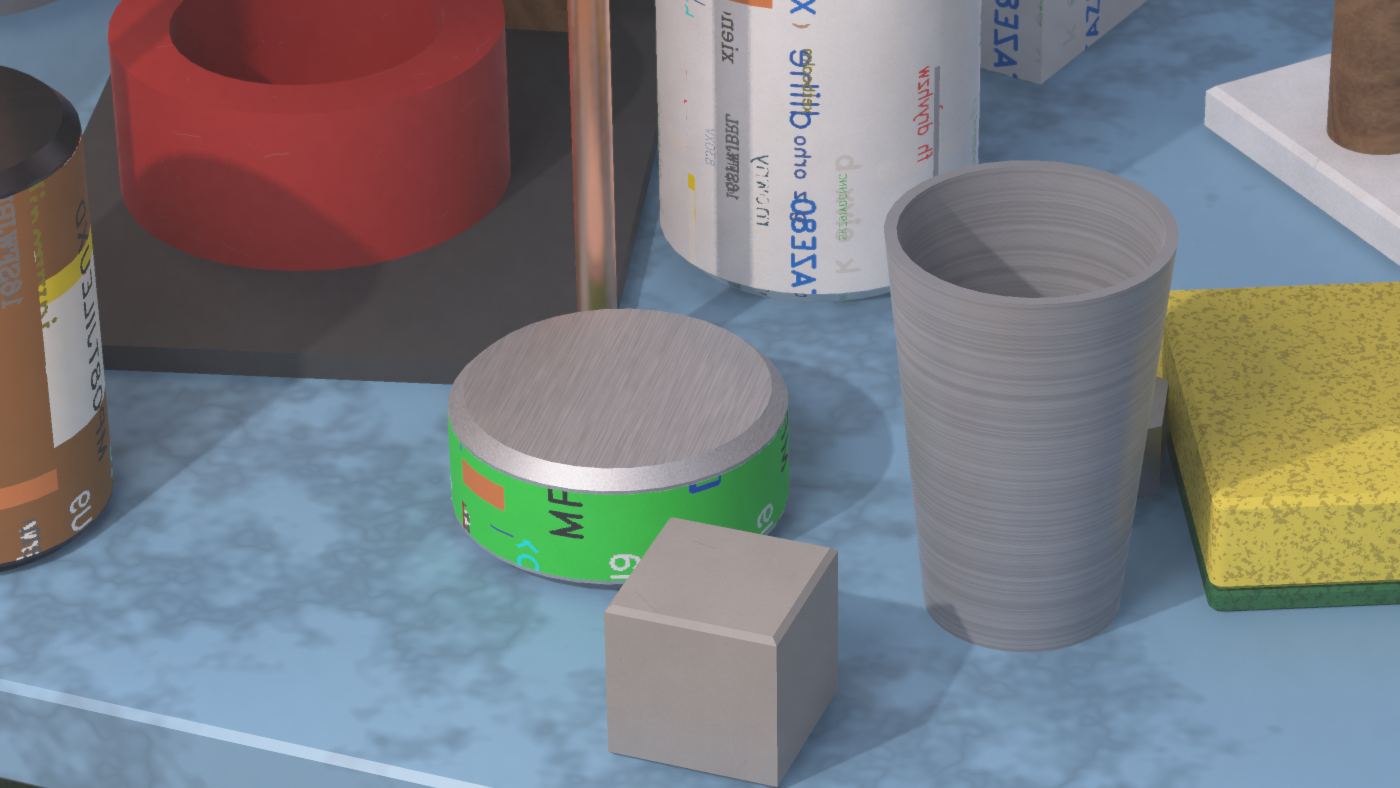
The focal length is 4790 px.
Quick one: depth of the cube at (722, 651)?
1089 millimetres
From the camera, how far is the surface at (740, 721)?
1097 millimetres
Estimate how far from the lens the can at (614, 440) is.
1170 millimetres
